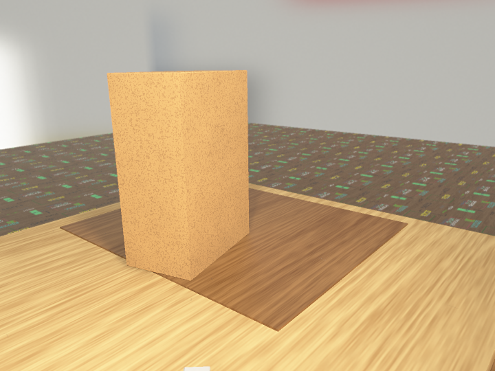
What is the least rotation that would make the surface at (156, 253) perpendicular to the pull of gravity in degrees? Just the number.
90
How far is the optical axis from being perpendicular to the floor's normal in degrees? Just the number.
16
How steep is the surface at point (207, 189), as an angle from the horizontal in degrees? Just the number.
90
